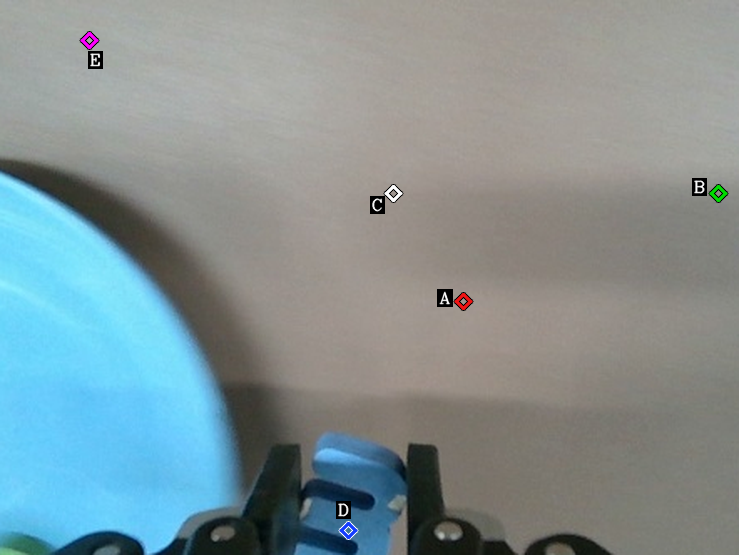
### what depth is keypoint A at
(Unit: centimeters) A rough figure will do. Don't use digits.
twenty centimetres

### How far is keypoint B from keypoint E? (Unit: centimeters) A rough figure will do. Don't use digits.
nineteen centimetres

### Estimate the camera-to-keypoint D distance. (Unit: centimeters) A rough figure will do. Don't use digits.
sixteen centimetres

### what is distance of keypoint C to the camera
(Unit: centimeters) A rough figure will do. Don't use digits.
twenty centimetres

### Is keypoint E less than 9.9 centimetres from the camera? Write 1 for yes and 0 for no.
0

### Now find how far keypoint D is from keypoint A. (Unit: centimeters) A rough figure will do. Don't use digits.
eight centimetres

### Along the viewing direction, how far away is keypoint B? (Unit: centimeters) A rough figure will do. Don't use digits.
nineteen centimetres

